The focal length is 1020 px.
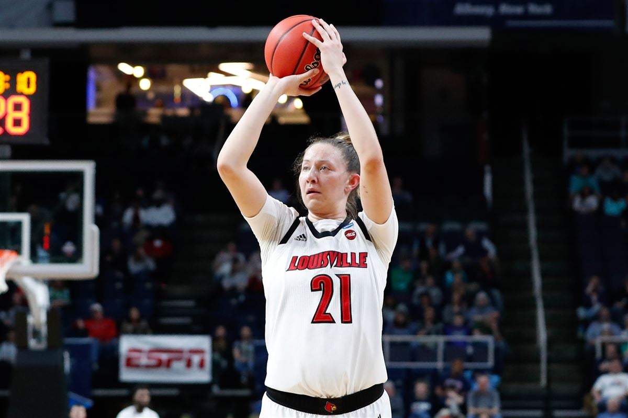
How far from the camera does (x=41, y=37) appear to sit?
600 inches

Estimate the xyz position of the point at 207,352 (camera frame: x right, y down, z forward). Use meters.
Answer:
(-1.38, 1.85, 13.13)

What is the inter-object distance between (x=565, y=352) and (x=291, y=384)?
11769 millimetres

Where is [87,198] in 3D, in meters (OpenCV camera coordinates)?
(-1.88, -0.09, 8.43)

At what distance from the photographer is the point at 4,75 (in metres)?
8.33

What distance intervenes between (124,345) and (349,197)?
31.2 ft

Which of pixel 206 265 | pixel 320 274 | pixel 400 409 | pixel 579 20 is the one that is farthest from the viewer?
pixel 206 265

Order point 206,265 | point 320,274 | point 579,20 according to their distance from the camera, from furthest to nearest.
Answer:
1. point 206,265
2. point 579,20
3. point 320,274

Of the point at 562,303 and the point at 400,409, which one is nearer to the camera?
the point at 400,409

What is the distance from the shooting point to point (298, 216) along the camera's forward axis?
157 inches

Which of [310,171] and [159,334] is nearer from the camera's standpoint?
[310,171]

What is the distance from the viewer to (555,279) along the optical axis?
16.5m

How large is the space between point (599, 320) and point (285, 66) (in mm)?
10854

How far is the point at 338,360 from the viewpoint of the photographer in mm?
3705

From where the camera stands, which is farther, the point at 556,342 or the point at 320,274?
the point at 556,342

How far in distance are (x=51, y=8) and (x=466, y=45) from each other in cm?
620

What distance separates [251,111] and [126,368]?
10.0m

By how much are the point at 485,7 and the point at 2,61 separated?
804cm

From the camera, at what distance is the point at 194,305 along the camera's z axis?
15.1 m

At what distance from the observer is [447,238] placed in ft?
51.8

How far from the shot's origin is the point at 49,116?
18297 mm

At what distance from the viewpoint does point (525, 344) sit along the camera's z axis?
15.1m

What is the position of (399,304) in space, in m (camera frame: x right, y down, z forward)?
(1.19, 1.33, 14.08)
